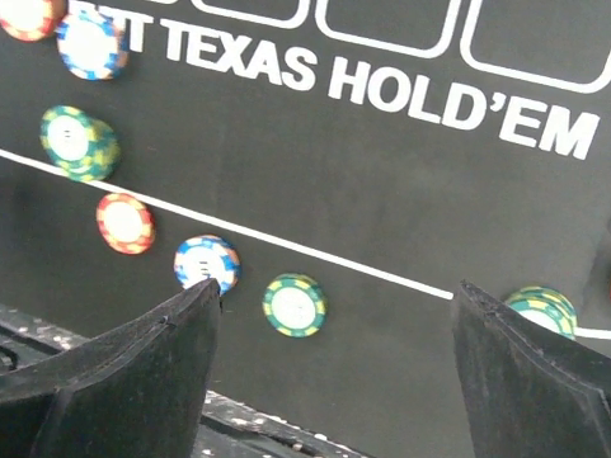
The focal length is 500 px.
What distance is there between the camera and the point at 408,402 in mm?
315

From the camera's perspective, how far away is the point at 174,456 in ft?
0.367

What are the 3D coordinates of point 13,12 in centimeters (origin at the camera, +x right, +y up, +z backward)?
(-17.9, 13.3, -31.4)

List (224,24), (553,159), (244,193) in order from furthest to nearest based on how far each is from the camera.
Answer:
(244,193)
(224,24)
(553,159)

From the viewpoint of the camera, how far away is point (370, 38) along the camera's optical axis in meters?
0.261

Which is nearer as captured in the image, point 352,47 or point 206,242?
point 352,47

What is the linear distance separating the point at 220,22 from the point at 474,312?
0.774ft

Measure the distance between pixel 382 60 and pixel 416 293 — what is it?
13.4 cm

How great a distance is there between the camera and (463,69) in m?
0.248

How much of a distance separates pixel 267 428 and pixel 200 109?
0.230 metres

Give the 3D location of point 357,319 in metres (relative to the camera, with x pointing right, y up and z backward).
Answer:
(0.033, -0.056, -0.311)

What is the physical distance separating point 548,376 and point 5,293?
1.464ft

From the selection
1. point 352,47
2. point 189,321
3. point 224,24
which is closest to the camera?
point 189,321

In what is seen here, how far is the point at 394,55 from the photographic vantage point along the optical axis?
0.258m

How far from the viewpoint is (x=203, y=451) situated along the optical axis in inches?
15.69

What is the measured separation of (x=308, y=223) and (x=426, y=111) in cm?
9.7

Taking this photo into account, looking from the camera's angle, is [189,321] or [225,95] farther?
[225,95]

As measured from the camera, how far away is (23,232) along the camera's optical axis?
0.394 meters

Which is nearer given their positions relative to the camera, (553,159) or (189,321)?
(189,321)

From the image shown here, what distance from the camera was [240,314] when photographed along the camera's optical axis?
342mm

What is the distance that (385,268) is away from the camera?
0.966 ft

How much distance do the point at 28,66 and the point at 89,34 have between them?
0.071 m

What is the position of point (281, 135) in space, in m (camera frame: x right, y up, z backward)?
(-0.014, 0.055, -0.294)
